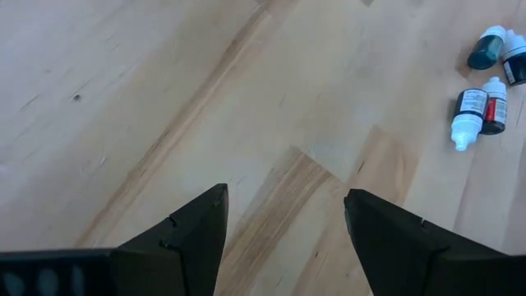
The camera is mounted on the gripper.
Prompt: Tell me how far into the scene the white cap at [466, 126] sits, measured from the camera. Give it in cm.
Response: 18.6 cm

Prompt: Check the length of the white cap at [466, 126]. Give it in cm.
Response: 2.3 cm

